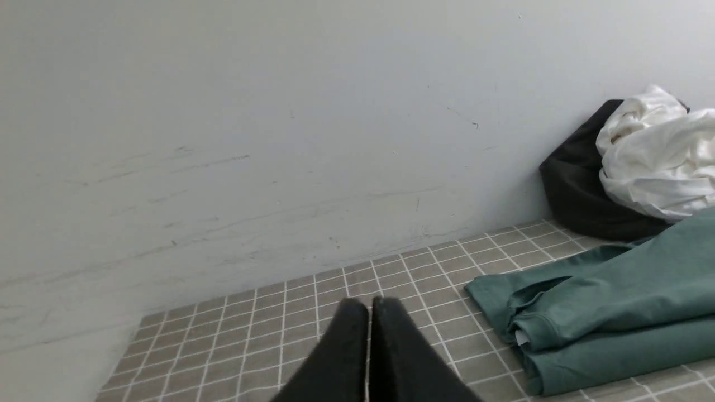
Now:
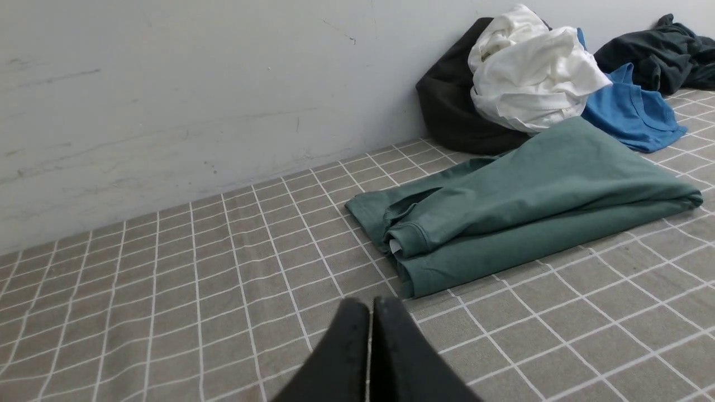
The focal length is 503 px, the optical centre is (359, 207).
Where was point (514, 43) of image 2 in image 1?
[647, 126]
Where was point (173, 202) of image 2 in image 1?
[298, 274]
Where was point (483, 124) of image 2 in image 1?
[614, 209]
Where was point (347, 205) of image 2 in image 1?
[467, 288]
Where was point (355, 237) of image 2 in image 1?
[476, 322]
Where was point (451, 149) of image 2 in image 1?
[577, 233]
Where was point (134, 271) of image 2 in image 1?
[264, 339]
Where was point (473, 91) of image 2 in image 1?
[603, 174]
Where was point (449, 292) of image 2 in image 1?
[582, 394]
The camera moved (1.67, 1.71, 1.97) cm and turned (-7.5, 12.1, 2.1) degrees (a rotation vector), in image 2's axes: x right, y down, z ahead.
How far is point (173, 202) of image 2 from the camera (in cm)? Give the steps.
Same point in image 1: (298, 274)
Lens distortion: small
Without the rotation = (298, 274) rotated by (7.5, -12.1, -2.1) degrees = (188, 213)
Shift in x = 188 - 173 = 15 px
Pixels from centre = 188 - 359 = -171 px
Depth = (focal length * move right - pixels from centre * move ahead) / shift = (503 * 1.67 - (-171) * 1.97) / 15 = (840.01 - (-336.87)) / 15 = 1176.88 / 15 = 78.5 cm
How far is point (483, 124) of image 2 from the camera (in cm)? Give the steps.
Same point in image 1: (614, 209)
Lens distortion: small
Without the rotation = (614, 209) rotated by (7.5, -12.1, -2.1) degrees = (492, 138)
Shift in y = 138 - 124 = 14 px
Pixels from centre = 138 - 207 = -69 px
Depth = (focal length * move down - pixels from centre * move ahead) / shift = (503 * 1.71 - (-69) * 1.97) / 14 = (860.13 - (-135.93)) / 14 = 996.06 / 14 = 71.1 cm
